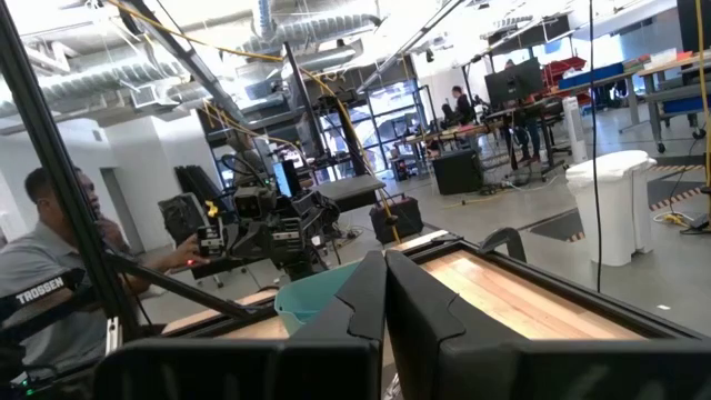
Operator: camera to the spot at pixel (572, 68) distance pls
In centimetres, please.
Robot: 426.4 cm
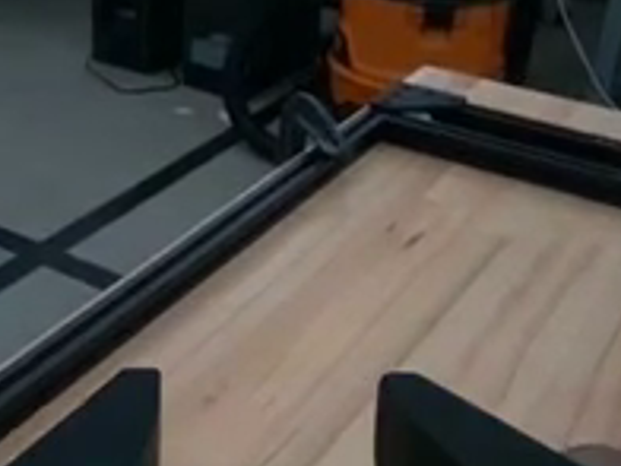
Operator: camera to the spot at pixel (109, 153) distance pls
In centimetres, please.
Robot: 281.4 cm
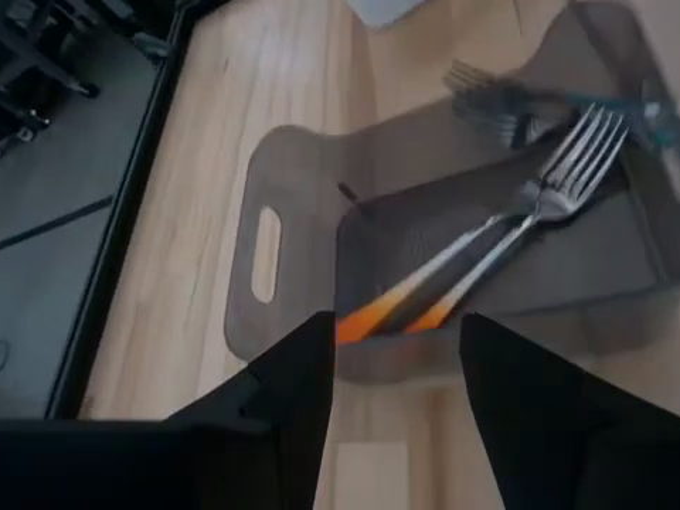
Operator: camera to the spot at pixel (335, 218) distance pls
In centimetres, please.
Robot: 32.1 cm
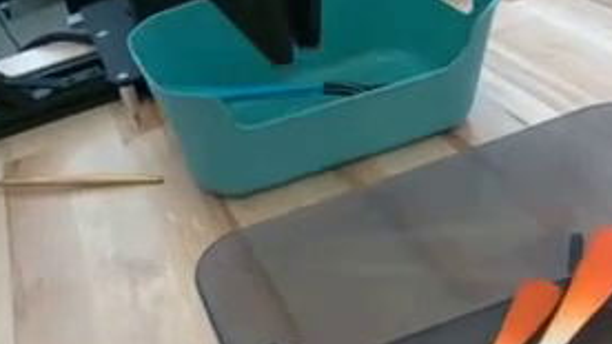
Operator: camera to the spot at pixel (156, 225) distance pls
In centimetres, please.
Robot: 43.1 cm
